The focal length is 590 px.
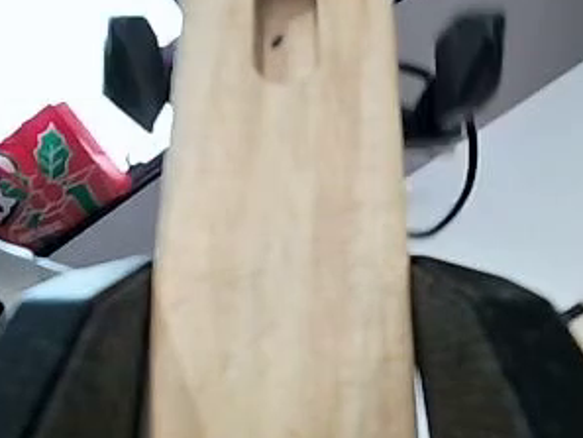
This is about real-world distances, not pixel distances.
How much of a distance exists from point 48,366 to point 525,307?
56 mm

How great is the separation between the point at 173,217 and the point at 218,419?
3.3 centimetres

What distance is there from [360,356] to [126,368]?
34 mm

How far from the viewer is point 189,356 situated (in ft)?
0.284

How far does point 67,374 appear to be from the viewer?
0.062m

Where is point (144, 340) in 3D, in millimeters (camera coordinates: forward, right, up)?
(87, -22, -18)

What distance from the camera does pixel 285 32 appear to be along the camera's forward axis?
11.7 cm

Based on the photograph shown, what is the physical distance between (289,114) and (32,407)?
2.54 inches

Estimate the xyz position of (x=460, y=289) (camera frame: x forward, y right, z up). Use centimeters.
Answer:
(7.9, 2.2, -0.9)

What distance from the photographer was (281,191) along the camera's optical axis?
9.8 cm

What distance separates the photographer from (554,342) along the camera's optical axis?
0.223 ft

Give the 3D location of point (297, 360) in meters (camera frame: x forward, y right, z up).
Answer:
(0.087, 0.001, -0.021)

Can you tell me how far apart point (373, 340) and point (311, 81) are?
0.047 meters

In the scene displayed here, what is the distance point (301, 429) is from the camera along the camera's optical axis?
0.272 feet

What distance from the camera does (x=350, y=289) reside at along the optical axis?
92 mm

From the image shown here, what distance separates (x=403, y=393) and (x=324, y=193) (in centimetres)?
3.4

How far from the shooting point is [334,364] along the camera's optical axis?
8.7 cm

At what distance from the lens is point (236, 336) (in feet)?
0.288
